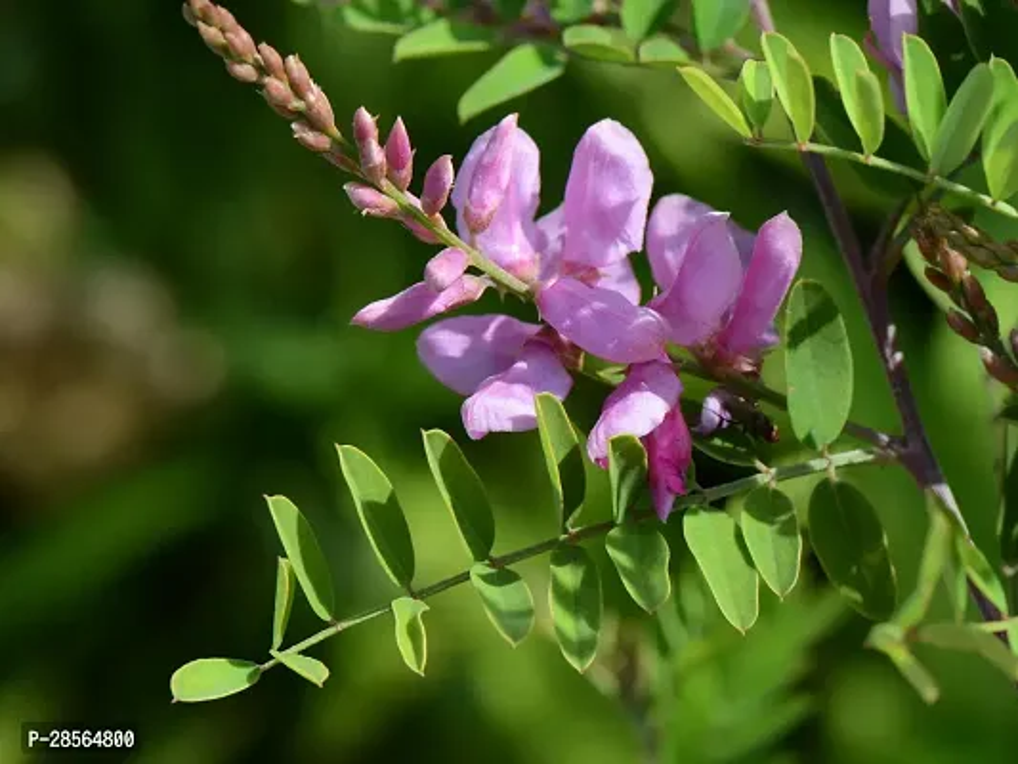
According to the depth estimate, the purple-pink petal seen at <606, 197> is 19.1 cm from the camera.
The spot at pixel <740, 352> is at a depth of 19.1 cm.
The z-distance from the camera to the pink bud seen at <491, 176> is 18.6 cm.
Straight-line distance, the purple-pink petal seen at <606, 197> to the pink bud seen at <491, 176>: 1.1 cm.
